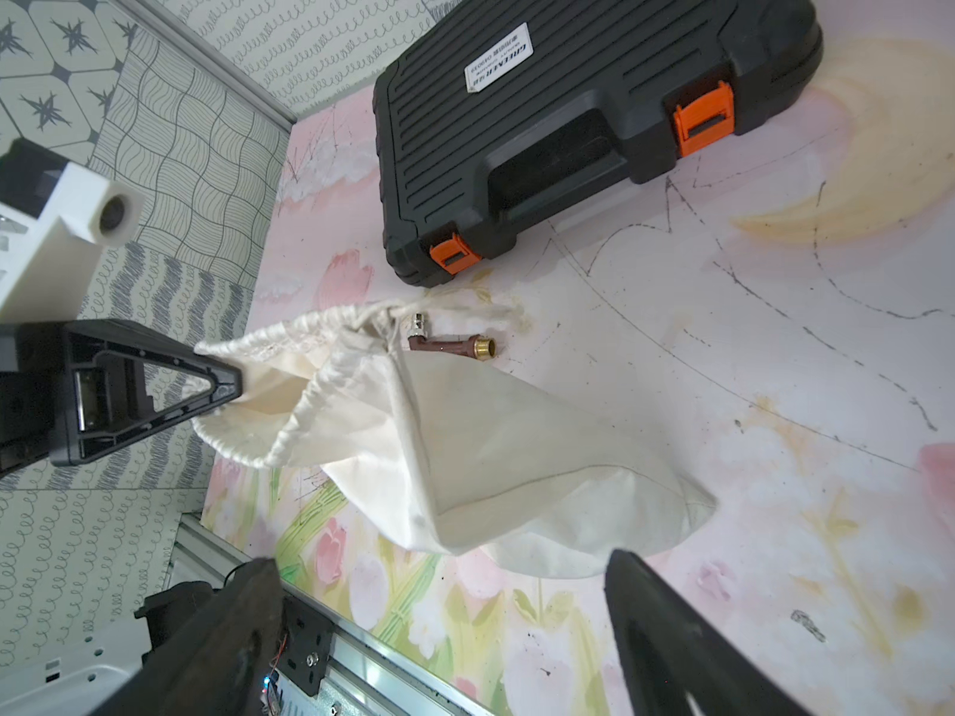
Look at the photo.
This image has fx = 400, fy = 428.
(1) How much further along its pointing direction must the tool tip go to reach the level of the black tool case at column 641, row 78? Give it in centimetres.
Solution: Roughly 29.5 cm.
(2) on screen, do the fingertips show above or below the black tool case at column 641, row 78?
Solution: The fingertips appear below the black tool case at column 641, row 78 in the photo.
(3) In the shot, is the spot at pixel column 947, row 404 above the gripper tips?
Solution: Yes.
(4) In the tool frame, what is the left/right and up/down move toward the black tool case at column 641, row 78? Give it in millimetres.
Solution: Move the gripper 150 mm to the right and 124 mm up.
